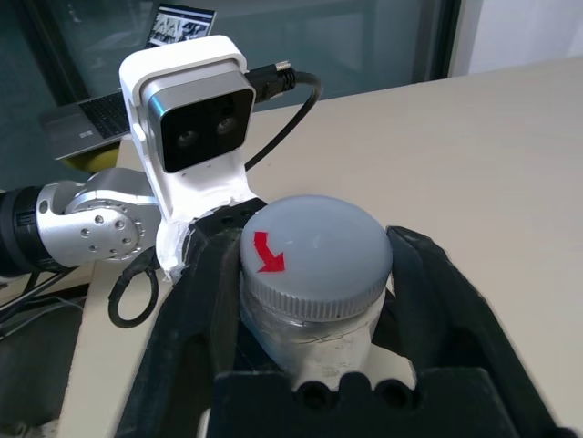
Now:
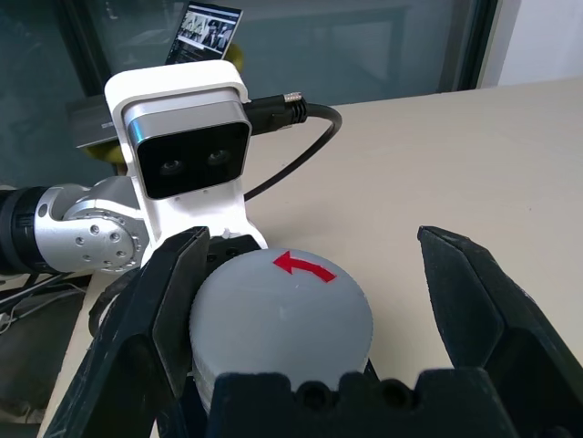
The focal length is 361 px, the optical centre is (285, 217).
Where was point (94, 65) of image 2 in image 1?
[63, 71]
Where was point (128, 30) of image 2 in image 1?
[98, 35]
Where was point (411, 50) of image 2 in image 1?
[382, 42]
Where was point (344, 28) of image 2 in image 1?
[316, 23]
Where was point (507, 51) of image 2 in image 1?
[475, 39]
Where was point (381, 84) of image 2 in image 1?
[355, 77]
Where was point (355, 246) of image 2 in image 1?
hidden
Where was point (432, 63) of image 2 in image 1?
[404, 53]
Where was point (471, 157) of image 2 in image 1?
[448, 144]
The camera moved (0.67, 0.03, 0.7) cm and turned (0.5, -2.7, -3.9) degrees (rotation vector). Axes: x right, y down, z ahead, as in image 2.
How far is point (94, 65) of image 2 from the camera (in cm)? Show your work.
Same point in image 1: (63, 71)
Lens distortion: small
Corrected for the turn = (63, 71) rotated by (-0.5, 2.7, 3.9) degrees = (96, 65)
Shift in x = 96 - 94 = 2 px, too small to triangulate
Depth by eye ~ 109.2 cm
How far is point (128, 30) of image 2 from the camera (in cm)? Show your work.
Same point in image 1: (98, 35)
Lens distortion: small
Corrected for the turn = (98, 35) rotated by (-0.5, 2.7, 3.9) degrees = (132, 31)
Shift in x = 132 - 128 = 4 px, too small to triangulate
Depth by eye ~ 109.0 cm
